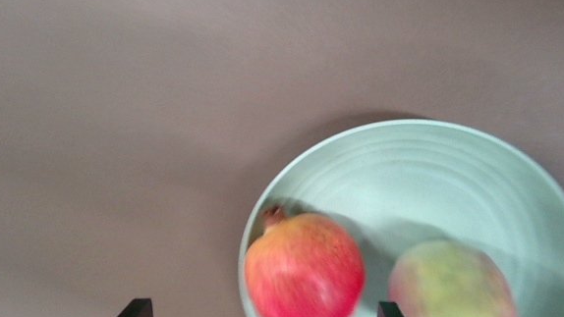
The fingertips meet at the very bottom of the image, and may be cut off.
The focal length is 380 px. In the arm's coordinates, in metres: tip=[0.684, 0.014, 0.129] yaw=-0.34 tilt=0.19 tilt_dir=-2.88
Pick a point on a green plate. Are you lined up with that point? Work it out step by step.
Green plate: pixel (407, 182)
Where the gripper would land: (294, 238)
Offset right in the image ≈ 0.073 m
Offset up in the image ≈ 0.028 m
Image right, in the arm's axes = (cos(yaw), sin(yaw)) = (cos(-0.34), sin(-0.34)) = (0.943, -0.333)
Image up, in the arm's axes = (-sin(yaw), cos(yaw)) = (0.333, 0.943)
Move = offset right * image right + offset up * image up = 0.073 * (0.943, -0.333) + 0.028 * (0.333, 0.943) = (0.078, 0.002) m
Goal = tip + move = (0.684, 0.014) + (0.078, 0.002) = (0.762, 0.016) m
Distance to move = sqrt(0.078^2 + 0.002^2) = 0.078 m
Lined up (within 0.02 m)? 0.078 >= 0.02, so no
